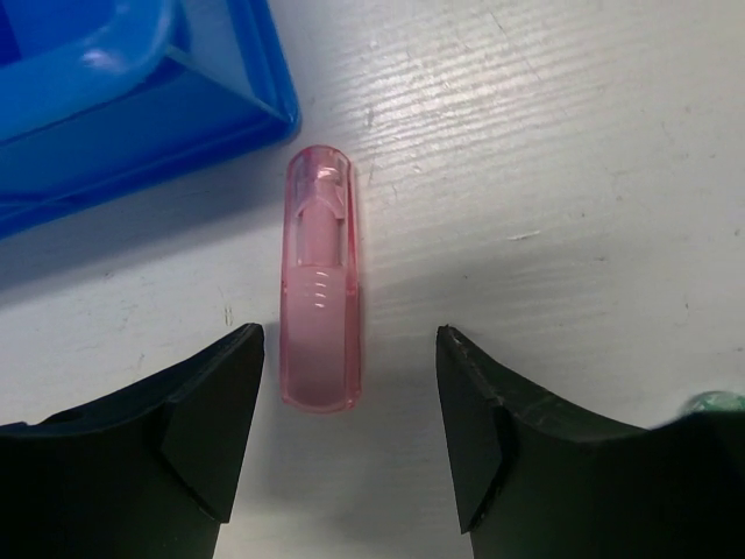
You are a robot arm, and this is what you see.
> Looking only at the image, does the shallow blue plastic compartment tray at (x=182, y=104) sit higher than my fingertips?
Yes.
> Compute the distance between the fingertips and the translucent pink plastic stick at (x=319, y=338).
0.009 m.
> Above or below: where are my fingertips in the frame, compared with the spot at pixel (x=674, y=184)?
Below.
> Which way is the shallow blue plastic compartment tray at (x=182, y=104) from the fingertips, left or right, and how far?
Left by 0.034 m.
